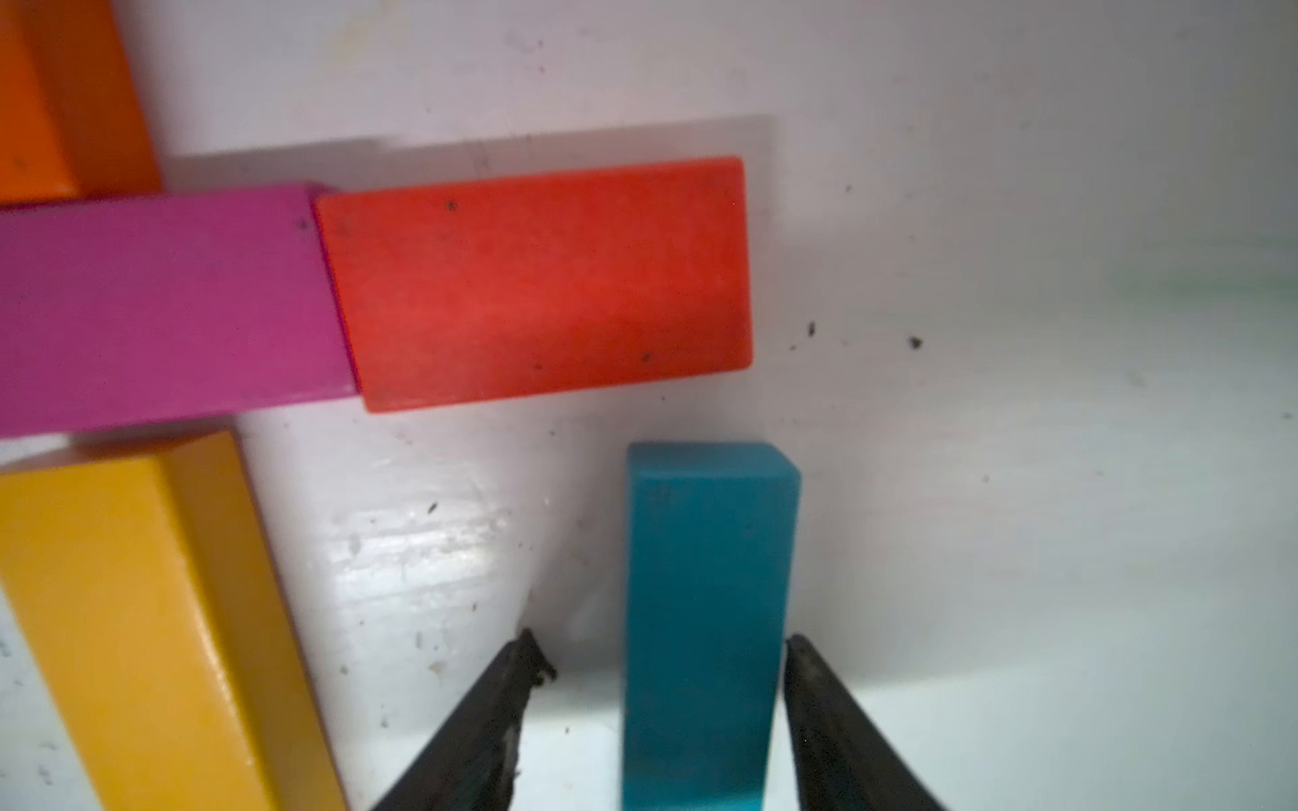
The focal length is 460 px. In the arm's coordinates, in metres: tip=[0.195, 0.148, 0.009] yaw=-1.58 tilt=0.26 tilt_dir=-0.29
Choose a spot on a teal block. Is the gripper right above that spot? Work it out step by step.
Teal block: pixel (714, 497)
Where the gripper would land: (650, 662)
Offset right in the picture: about 0.009 m
Offset up in the picture: about 0.040 m
Picture right, in the arm's axes = (cos(yaw), sin(yaw)) = (cos(-1.58), sin(-1.58)) = (-0.009, -1.000)
Picture up, in the arm's axes = (-sin(yaw), cos(yaw)) = (1.000, -0.009)
Move = offset right * picture right + offset up * picture up = 0.009 * (-0.009, -1.000) + 0.040 * (1.000, -0.009) = (0.040, -0.009) m
Goal = tip + move = (0.195, 0.148) + (0.040, -0.009) = (0.235, 0.139) m
Distance to move = sqrt(0.040^2 + (-0.009)^2) = 0.041 m
Lined up (within 0.02 m)? 0.041 >= 0.02, so no
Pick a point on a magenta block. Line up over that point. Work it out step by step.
Magenta block: pixel (169, 308)
Where the gripper would land: (650, 662)
Offset right in the picture: about -0.068 m
Offset up in the picture: about 0.067 m
Picture right, in the arm's axes = (cos(yaw), sin(yaw)) = (cos(-1.58), sin(-1.58)) = (-0.009, -1.000)
Picture up, in the arm's axes = (-sin(yaw), cos(yaw)) = (1.000, -0.009)
Move = offset right * picture right + offset up * picture up = -0.068 * (-0.009, -1.000) + 0.067 * (1.000, -0.009) = (0.068, 0.067) m
Goal = tip + move = (0.195, 0.148) + (0.068, 0.067) = (0.263, 0.215) m
Distance to move = sqrt(0.068^2 + 0.067^2) = 0.095 m
Lined up before moving (within 0.02 m)? 0.095 >= 0.02, so no
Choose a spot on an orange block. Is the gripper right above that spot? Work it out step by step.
Orange block: pixel (574, 280)
Where the gripper would land: (650, 662)
Offset right in the picture: about -0.013 m
Offset up in the picture: about 0.072 m
Picture right, in the arm's axes = (cos(yaw), sin(yaw)) = (cos(-1.58), sin(-1.58)) = (-0.009, -1.000)
Picture up, in the arm's axes = (-sin(yaw), cos(yaw)) = (1.000, -0.009)
Move = offset right * picture right + offset up * picture up = -0.013 * (-0.009, -1.000) + 0.072 * (1.000, -0.009) = (0.072, 0.012) m
Goal = tip + move = (0.195, 0.148) + (0.072, 0.012) = (0.267, 0.160) m
Distance to move = sqrt(0.072^2 + 0.012^2) = 0.073 m
Lined up (within 0.02 m)? 0.073 >= 0.02, so no
